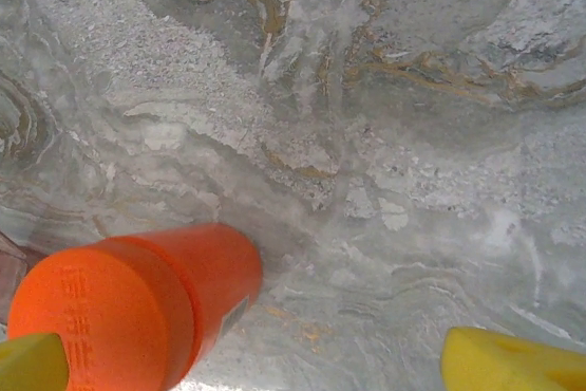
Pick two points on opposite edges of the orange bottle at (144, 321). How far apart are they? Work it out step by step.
Actual span ≈ 4.7 cm
Edges: (79, 247), (188, 370)
Apparent span = √((188 − 79)² + (370 − 247)²) = 164 px
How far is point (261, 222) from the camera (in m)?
0.210
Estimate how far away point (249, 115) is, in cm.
21.2
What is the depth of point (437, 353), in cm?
18.9
